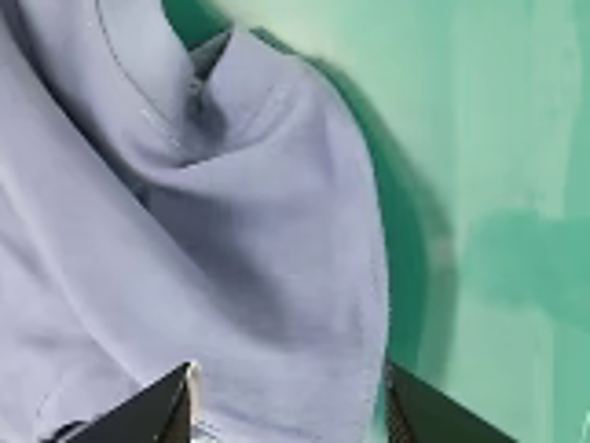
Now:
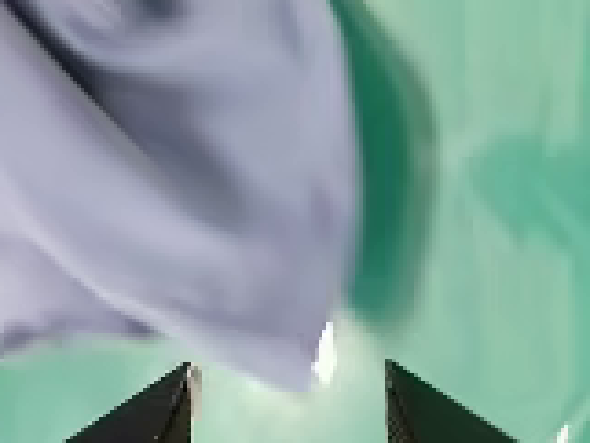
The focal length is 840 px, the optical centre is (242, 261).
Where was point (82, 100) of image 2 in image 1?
[149, 218]
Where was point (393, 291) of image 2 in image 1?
hidden
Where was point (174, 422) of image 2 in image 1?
on the gripper
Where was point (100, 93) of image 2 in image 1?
[164, 212]
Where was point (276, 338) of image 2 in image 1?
out of view
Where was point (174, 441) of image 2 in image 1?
on the gripper
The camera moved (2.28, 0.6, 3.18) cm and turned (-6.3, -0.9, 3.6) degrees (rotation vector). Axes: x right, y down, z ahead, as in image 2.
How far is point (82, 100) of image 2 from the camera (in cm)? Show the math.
Same point in image 1: (149, 218)
Lens distortion: small
Without the rotation = (149, 218) rotated by (6.3, 0.9, -3.6) degrees = (156, 130)
Shift in x = 156 - 82 = 74 px
Pixels from centre = 156 - 242 = -86 px
Depth = (focal length * move right - pixels from centre * move ahead) / shift = (840 * 2.28 - (-86) * 3.18) / 74 = (1915.2 - (-273.48)) / 74 = 2188.68 / 74 = 29.6 cm
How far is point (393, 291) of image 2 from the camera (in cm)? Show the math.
Same point in image 1: hidden, so can't triangulate
Estimated depth ~ 28.9 cm
